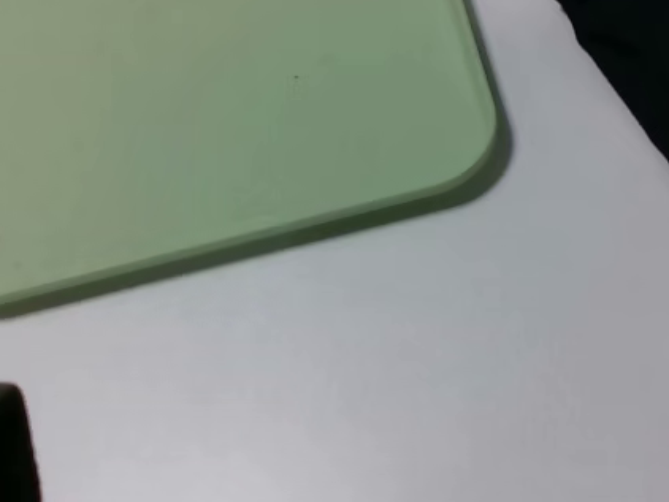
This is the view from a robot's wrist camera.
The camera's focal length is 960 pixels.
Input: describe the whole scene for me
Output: a flat, pale green object with a rounded corner fills much of the upper left and casts a dark shadow along its edge. it rests on a plain whitish surface that's otherwise empty. black shapes, probably parts of the gripper, poke in at the lower left and upper right.
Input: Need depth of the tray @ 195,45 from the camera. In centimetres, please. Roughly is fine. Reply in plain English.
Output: 48cm or so.
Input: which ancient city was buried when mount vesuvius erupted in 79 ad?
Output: pompeii was buried by that eruption, along with nearby herculaneum.
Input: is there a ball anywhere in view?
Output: no, there's no ball in view.
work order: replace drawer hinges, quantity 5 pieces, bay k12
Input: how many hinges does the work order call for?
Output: 5 pieces
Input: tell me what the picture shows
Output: a flat green tray-like object with a rounded corner sits on a pale surface, with dark shapes at the edges of the view.
